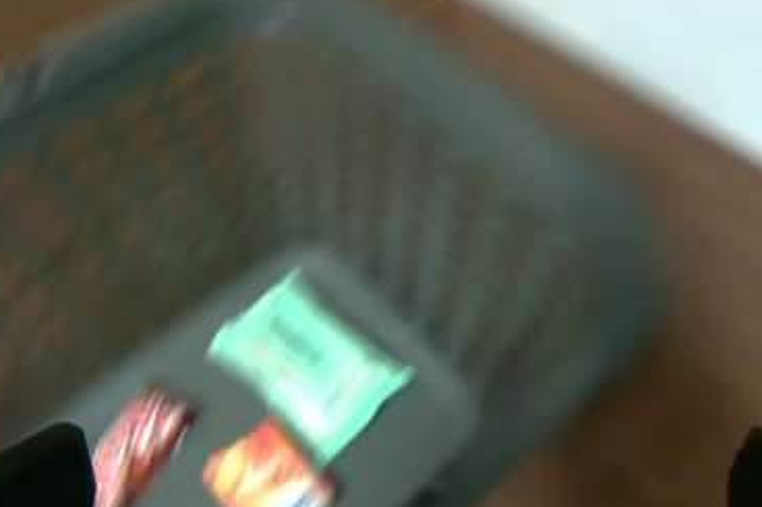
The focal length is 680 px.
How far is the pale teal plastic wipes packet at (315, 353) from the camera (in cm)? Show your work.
True size ≈ 8.1 cm
Edges: (268, 403), (345, 322)
Size in the image = √((345 - 268)² + (403 - 322)²) = 112 px
Distance = focal length × true size / size in the image = 680 × 8.1 / 112 = 49.2 cm
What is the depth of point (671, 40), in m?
0.659
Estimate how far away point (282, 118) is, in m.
0.444
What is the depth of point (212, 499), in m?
0.453
